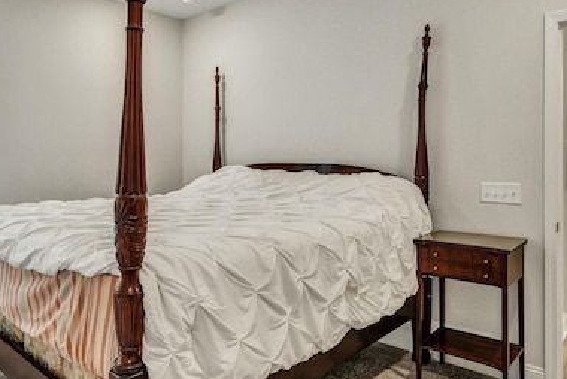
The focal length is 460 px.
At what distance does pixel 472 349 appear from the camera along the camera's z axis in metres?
2.55

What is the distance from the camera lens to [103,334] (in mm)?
1391

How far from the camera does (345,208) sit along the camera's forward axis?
8.48 feet

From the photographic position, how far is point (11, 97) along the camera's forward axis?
3188mm

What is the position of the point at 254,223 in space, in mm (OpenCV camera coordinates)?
(-142, 152, 2140)

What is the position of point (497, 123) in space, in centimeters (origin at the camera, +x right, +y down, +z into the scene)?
(123, -39, 272)

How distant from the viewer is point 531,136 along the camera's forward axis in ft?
8.56

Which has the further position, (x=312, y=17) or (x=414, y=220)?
(x=312, y=17)

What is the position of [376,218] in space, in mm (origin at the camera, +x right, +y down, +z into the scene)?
(482, 146, 2455)

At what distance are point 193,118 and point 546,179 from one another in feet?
9.95

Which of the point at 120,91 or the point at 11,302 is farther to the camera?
the point at 120,91

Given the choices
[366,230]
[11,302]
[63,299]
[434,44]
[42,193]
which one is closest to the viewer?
[63,299]

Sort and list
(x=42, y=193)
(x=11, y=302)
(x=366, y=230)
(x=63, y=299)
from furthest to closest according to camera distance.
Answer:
(x=42, y=193) → (x=366, y=230) → (x=11, y=302) → (x=63, y=299)

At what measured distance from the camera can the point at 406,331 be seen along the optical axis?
309cm

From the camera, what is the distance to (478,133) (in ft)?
9.17

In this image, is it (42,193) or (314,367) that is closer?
(314,367)

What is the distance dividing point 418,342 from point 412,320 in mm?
265

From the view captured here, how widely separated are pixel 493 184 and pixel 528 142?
30 centimetres

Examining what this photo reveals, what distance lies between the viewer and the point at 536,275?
2652 millimetres

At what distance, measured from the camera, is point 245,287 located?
1640mm

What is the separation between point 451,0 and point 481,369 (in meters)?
2.21

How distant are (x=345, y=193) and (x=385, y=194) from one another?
9.9 inches

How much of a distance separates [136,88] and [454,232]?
2.20m
